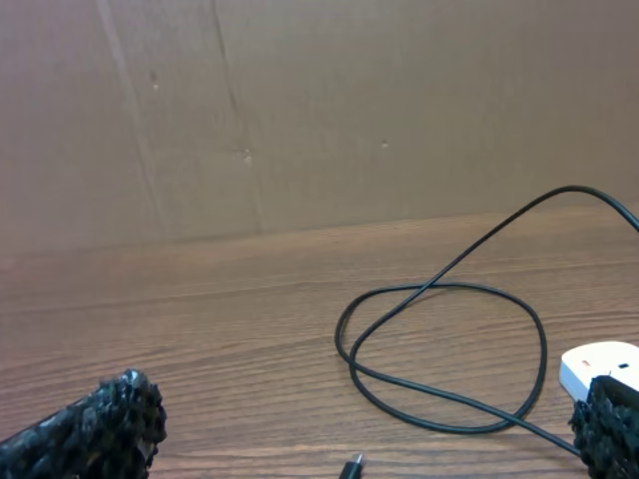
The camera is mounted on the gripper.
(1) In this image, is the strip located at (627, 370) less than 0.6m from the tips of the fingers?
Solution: Yes
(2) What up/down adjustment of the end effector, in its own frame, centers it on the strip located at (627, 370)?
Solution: Down by 0.140m
